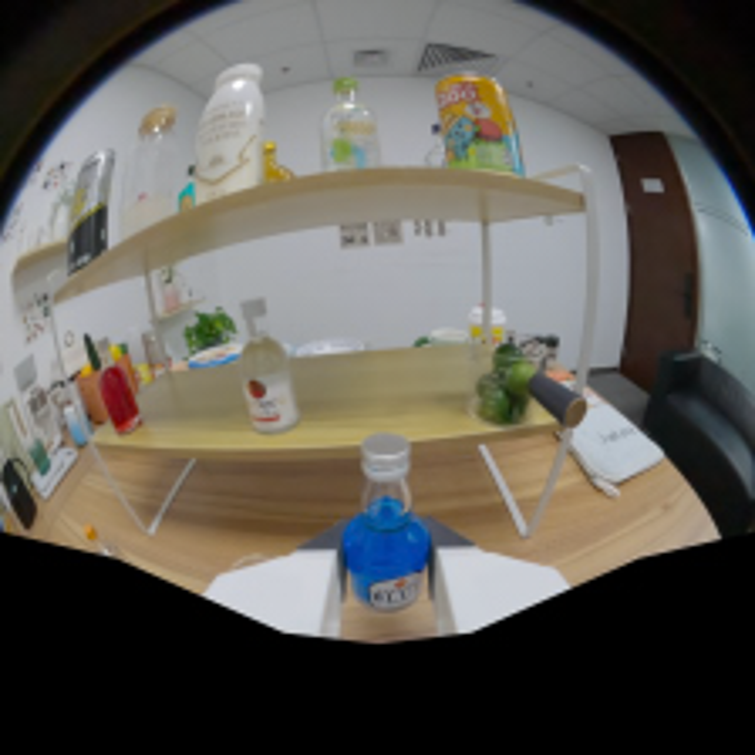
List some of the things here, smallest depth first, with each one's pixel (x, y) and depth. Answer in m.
white bottle: [264, 365], 0.189 m
clear glass bottle: [274, 173], 0.228 m
clear glass bottle: [156, 358], 0.594 m
white bottle: [476, 325], 0.618 m
green potted plant: [210, 328], 1.282 m

